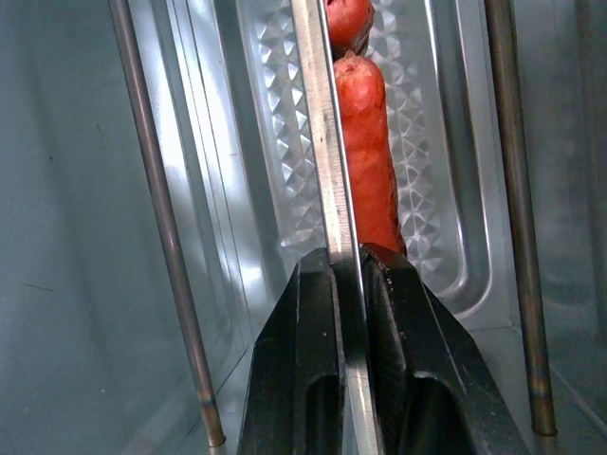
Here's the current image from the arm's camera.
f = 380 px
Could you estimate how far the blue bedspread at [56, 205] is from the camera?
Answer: blue bedspread not found
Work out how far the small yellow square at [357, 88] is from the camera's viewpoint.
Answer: not visible
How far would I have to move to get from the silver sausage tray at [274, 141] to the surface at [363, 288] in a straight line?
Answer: 6.1in
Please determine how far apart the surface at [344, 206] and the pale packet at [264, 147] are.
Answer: no pale packet in view
